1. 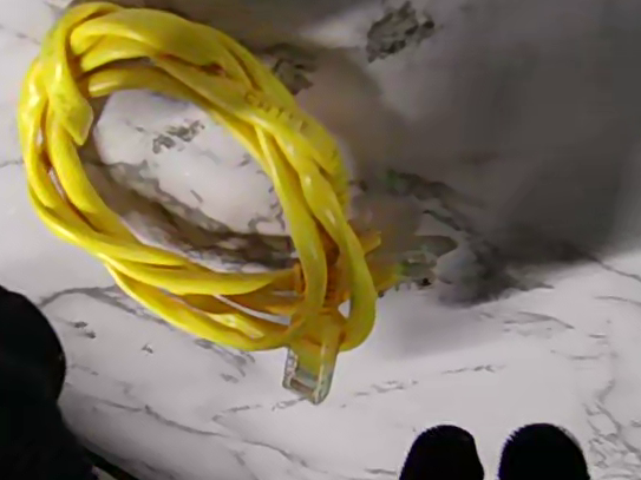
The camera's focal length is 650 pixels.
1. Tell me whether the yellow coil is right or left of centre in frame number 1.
left
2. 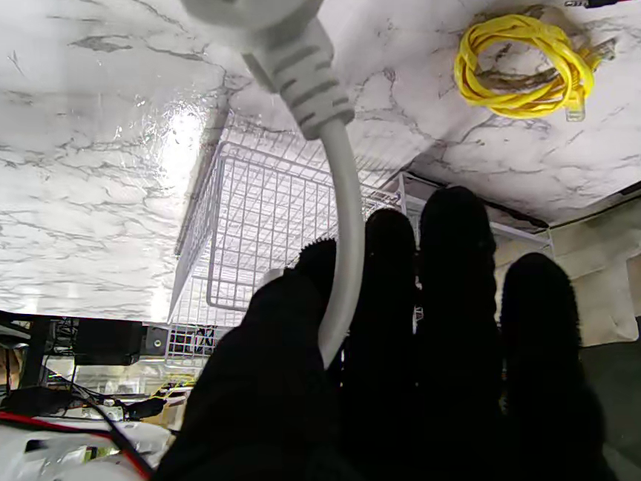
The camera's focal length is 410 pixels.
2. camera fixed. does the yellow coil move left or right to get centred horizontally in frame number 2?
left
